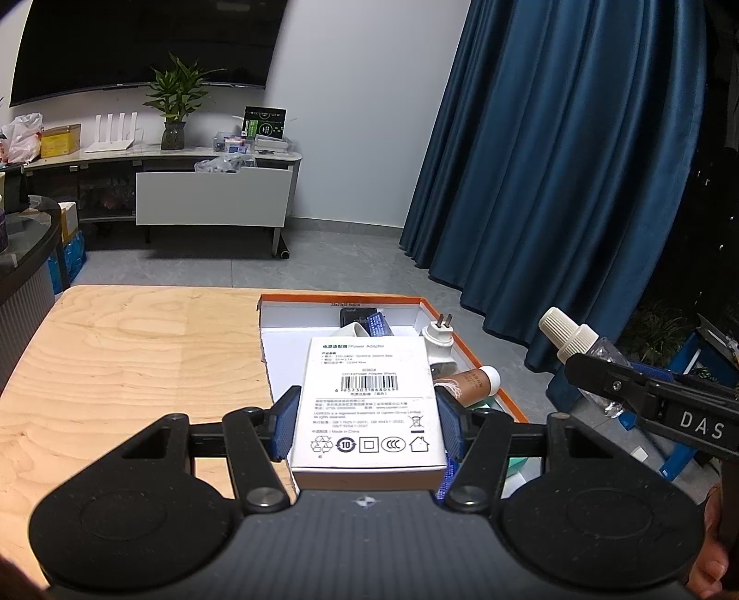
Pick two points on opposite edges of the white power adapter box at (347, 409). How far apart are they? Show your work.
Physical span ~ 5.2 cm
Opposite edges: (298, 409), (438, 410)
Apparent span = sqrt((438 - 298)**2 + (410 - 409)**2) = 140 px
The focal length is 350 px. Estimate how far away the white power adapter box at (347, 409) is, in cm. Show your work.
Depth = focal length * physical span / apparent span = 350 * 5.2 / 140 = 13.0 cm
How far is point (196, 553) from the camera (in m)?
0.040
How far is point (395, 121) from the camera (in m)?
1.624
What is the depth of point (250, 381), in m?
0.346
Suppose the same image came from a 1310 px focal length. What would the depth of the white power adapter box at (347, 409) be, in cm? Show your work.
Depth = focal length * physical span / apparent span = 1310 * 5.2 / 140 = 48.7 cm
